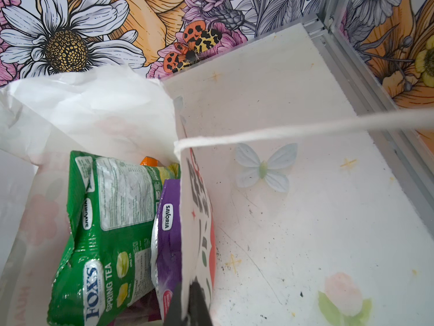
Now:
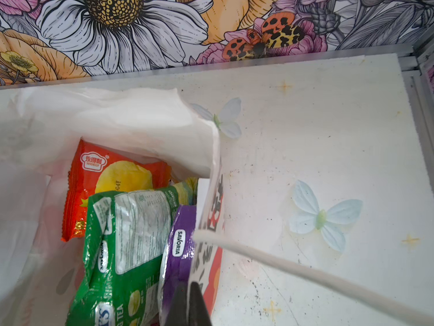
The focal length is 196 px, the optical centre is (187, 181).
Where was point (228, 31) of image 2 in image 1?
[159, 50]
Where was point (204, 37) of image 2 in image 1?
[143, 59]
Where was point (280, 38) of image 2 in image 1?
[203, 42]
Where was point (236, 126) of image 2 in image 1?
[181, 117]
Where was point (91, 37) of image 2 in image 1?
hidden
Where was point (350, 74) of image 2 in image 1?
[266, 50]
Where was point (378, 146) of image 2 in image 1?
[300, 95]
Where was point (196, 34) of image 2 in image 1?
[136, 60]
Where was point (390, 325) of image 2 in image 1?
[348, 247]
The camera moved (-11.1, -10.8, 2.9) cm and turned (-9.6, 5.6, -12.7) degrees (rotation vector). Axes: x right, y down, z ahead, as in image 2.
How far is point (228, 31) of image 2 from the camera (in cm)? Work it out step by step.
In image 1: (159, 50)
Lens distortion: small, but non-square pixels can throw off triangulation
Depth by eye ~ 37.1 cm
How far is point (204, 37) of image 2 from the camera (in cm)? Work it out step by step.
In image 1: (143, 59)
Lens distortion: small, but non-square pixels can throw off triangulation
Depth by eye ~ 38.2 cm
